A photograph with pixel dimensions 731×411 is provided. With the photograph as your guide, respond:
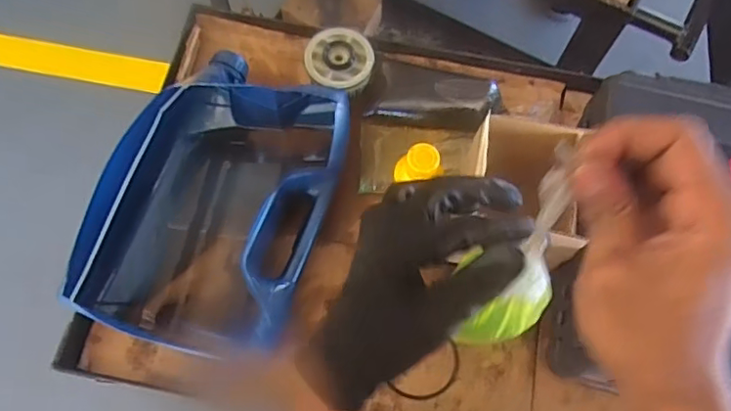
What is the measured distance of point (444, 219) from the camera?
375 millimetres

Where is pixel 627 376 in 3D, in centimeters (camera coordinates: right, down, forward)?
(12.3, 8.0, 26.8)

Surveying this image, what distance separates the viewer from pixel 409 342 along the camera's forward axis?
354 mm

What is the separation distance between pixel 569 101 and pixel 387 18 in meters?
1.113

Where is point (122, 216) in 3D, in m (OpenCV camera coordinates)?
(-0.261, 0.012, 0.614)

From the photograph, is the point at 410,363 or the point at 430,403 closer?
the point at 410,363

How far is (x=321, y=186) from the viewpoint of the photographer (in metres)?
0.611

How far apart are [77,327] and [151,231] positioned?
0.124 m

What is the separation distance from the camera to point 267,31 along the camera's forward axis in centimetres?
74.4

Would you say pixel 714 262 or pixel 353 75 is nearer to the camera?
pixel 714 262

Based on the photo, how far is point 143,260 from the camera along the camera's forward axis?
0.632 meters

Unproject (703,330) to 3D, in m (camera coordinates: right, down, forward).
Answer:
(0.152, 0.056, 0.256)

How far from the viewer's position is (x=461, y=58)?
721 millimetres

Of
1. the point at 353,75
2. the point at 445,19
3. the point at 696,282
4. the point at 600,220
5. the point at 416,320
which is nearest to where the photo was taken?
the point at 696,282

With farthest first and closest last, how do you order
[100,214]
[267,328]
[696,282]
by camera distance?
[100,214] → [267,328] → [696,282]

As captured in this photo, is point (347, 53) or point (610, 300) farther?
point (347, 53)

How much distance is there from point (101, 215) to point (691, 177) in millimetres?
537

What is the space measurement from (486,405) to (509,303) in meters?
0.274

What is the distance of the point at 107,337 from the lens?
61.8 cm

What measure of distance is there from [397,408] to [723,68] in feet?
2.462

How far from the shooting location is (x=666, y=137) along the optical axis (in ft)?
0.859

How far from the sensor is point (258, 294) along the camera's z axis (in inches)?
21.26

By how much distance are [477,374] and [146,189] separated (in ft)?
1.371
